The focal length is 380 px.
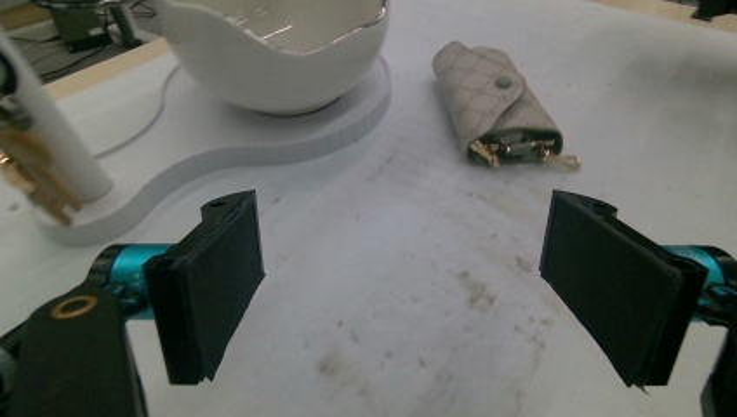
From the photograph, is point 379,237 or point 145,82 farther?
point 145,82

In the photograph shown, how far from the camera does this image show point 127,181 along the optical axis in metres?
0.211

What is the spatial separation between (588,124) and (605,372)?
0.602 ft

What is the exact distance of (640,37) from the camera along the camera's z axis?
1.194 ft

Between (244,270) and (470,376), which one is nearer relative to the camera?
(244,270)

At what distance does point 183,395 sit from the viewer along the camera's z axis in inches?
5.89

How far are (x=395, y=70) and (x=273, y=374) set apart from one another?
25.6 centimetres

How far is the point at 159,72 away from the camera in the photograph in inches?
11.94

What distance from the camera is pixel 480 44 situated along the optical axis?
0.353 metres

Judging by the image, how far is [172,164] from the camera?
220mm

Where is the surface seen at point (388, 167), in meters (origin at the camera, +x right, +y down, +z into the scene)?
(0.012, -0.026, 0.237)

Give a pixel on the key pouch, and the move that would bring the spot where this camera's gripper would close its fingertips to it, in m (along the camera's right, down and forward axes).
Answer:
(504,105), offset (0.073, -0.071, 0.116)

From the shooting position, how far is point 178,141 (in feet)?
0.763

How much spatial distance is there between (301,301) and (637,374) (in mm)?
134

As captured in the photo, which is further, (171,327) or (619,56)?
(619,56)

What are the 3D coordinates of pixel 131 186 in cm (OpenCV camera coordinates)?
(-13.2, -1.2, 20.8)

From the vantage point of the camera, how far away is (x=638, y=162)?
24.3 cm

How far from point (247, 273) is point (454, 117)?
0.632 ft
